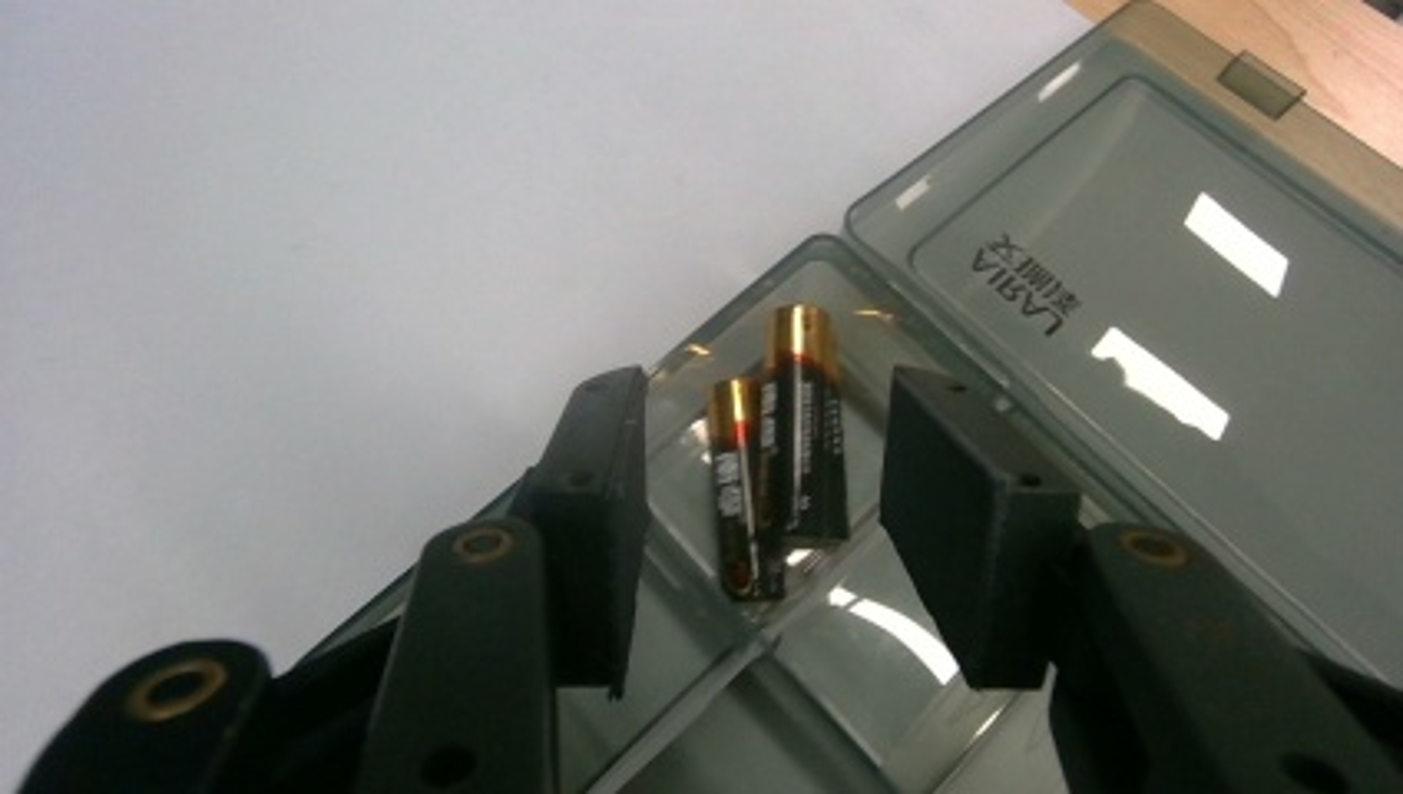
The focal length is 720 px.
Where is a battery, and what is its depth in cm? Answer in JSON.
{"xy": [802, 405], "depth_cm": 15.7}
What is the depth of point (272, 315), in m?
0.19
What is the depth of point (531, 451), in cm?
17.5
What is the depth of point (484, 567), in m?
0.07
